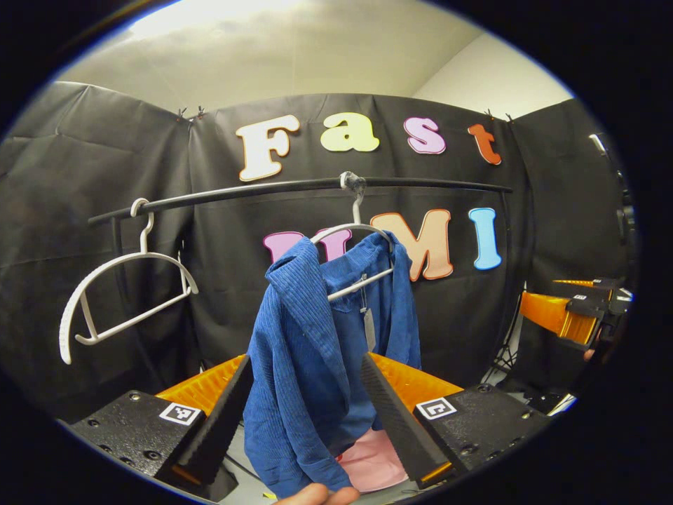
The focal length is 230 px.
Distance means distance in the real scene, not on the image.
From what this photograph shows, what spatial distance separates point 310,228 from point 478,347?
3.025 ft

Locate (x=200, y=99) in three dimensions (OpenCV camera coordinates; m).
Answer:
(-0.648, -0.916, 0.723)

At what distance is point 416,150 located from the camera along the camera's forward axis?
767 millimetres

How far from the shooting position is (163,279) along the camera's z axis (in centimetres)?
56.3

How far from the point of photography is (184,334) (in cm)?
60.9

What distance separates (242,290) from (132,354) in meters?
0.464

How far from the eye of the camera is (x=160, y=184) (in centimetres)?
57.9

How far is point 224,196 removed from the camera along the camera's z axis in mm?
259

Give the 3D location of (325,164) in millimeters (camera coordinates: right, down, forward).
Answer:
(-30, -357, 743)

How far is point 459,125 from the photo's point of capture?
773mm

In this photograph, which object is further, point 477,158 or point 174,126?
point 477,158

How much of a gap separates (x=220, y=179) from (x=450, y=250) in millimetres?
905

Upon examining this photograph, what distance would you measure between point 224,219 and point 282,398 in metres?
0.713

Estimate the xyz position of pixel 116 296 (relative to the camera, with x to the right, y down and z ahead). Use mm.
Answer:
(-579, 133, 367)

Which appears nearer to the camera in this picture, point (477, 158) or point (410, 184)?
point (410, 184)

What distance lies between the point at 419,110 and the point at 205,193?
0.997 m

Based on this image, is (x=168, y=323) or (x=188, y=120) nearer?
(x=168, y=323)

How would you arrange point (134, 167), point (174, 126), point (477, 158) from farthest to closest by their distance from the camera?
point (477, 158)
point (174, 126)
point (134, 167)

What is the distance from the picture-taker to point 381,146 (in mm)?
757

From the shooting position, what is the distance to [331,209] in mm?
742

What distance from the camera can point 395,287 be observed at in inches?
14.70

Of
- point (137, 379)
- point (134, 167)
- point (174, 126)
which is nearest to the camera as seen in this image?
point (137, 379)

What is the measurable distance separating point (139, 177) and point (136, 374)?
0.708 m
